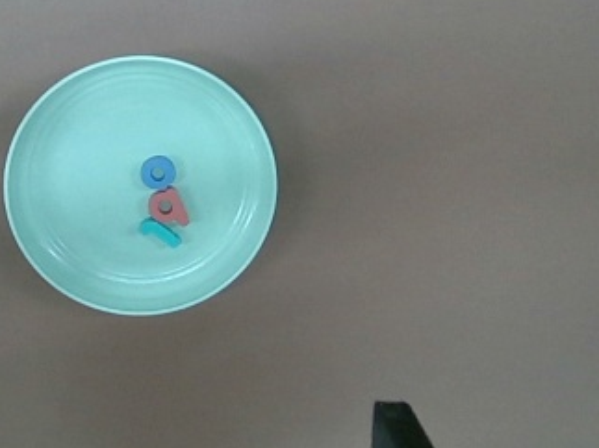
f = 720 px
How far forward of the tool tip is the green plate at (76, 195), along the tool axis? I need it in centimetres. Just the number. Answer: 37.8
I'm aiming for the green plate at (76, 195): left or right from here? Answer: left
